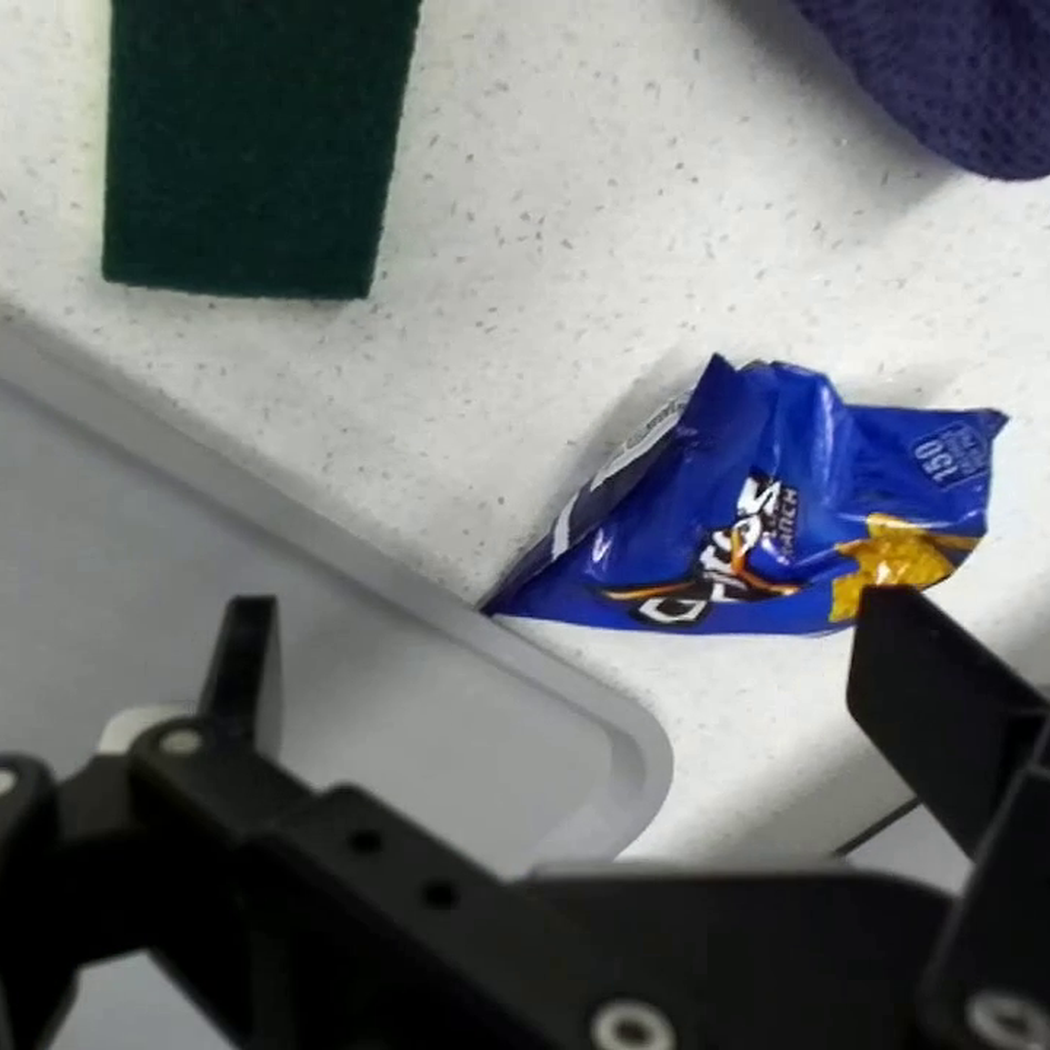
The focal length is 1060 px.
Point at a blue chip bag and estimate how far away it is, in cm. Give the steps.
Position in the image: (738, 509)
Endpoints: (583, 483), (986, 528)
Span in the image = √((986 - 583)² + (528 - 483)²) = 406 px
True span ≈ 11.5 cm
Distance = focal length · true span / span in the image = 1060 · 11.5 / 406 = 30.0 cm
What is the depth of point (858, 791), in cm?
48.6
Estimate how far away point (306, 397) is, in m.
0.318
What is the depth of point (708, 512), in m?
0.313
